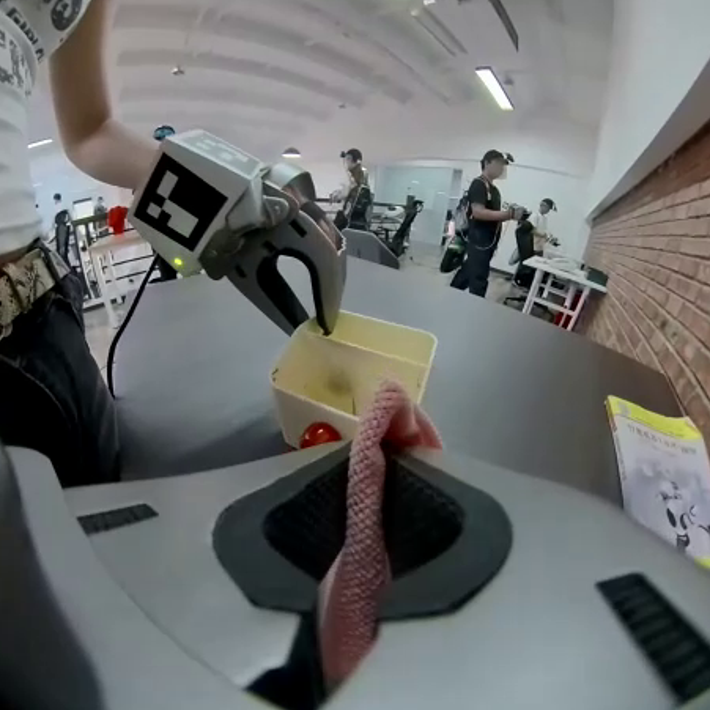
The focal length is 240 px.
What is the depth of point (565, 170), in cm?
308.9
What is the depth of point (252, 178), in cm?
13.1
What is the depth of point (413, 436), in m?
0.102
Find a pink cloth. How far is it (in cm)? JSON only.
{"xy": [364, 529], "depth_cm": 7.3}
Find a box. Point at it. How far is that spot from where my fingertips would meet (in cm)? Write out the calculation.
Where the fingertips would meet: at (354, 435), depth ≈ 10.7 cm
Box: at (369, 351), depth ≈ 21.2 cm
Ahead = object depth - fingertip depth = 21.2 - 10.7 = 10.5 cm
Right of the fingertips ≈ 0.6 cm
Down from the fingertips ≈ -2.7 cm
Total distance = sqrt(ahead^2 + right^2 + down^2) = sqrt(10.5^2 + 0.6^2 + (-2.7)^2) = 10.9 cm
